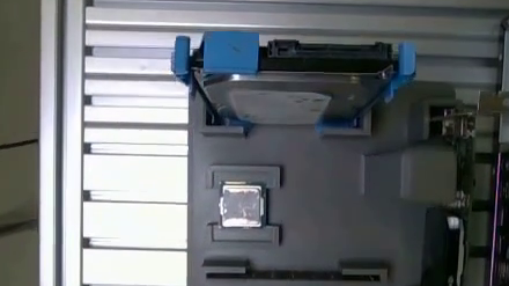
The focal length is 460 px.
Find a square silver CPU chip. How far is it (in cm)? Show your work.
Location: (241, 200)
Endpoints: (219, 205), (264, 205)
Span in pixels = 264 - 219 = 45 px
Physical span ≈ 3.5 cm
Depth = focal length × physical span / span in pixels = 460 × 3.5 / 45 = 35.8 cm
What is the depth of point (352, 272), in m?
0.354
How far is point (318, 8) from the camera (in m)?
0.371
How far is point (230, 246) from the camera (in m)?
0.366
